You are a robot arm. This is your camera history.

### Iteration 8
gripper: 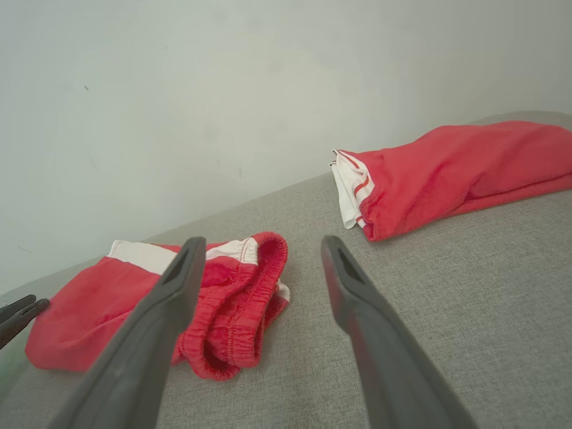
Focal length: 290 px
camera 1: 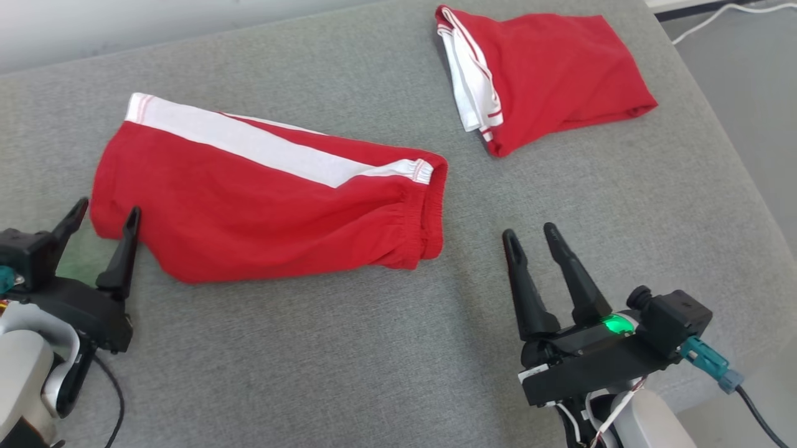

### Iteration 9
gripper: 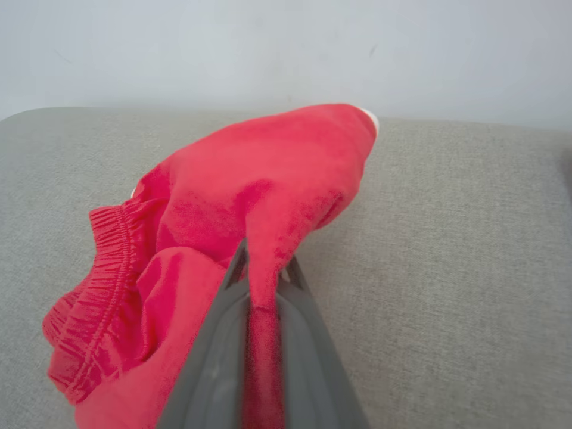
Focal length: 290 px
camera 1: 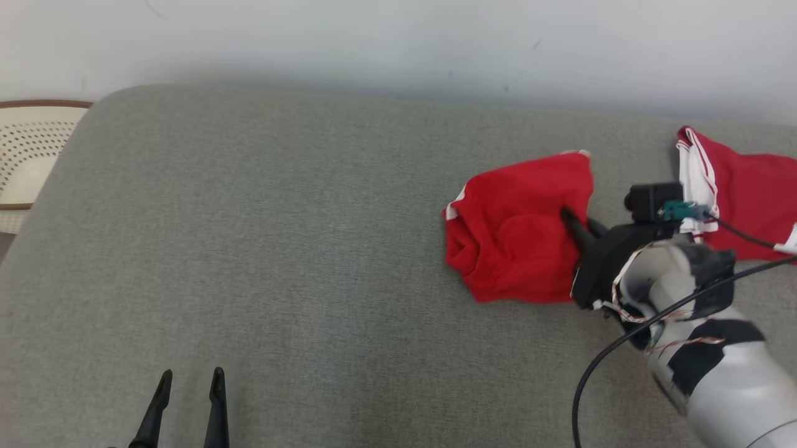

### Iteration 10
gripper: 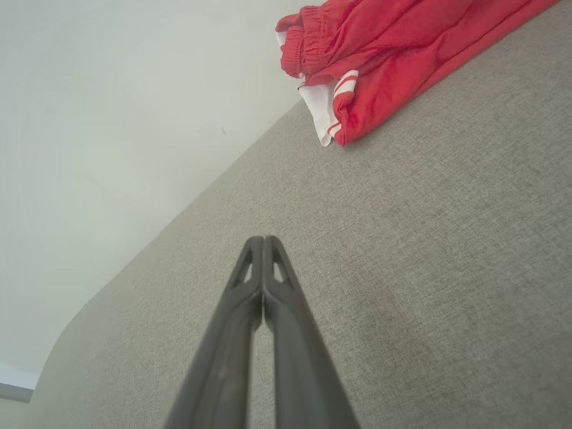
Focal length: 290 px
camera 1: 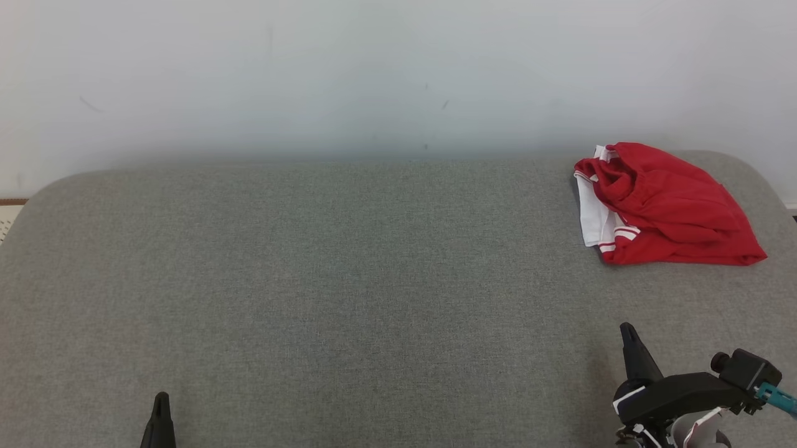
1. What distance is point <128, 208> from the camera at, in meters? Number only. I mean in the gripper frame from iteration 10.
0.588
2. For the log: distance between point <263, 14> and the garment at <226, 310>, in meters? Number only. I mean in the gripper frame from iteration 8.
0.429
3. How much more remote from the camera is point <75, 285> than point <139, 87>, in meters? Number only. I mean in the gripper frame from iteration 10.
0.233
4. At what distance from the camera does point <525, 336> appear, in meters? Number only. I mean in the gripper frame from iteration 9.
0.133
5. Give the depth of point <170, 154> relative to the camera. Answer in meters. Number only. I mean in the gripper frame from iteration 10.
0.533
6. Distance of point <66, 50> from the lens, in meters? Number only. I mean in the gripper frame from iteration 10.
0.406
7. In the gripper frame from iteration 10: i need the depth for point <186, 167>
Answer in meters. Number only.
0.554
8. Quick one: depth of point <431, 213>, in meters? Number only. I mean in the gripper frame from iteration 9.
0.176
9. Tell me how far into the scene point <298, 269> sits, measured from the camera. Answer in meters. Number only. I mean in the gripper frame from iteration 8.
0.254
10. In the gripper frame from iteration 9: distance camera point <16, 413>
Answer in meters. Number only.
0.124
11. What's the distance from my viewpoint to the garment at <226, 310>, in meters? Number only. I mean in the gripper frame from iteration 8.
0.193
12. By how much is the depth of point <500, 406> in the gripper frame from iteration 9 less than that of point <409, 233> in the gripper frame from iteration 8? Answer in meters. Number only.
0.125
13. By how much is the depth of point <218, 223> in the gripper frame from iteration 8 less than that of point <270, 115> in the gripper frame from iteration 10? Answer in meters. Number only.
0.125
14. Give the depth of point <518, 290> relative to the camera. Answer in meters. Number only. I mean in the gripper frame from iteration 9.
0.146
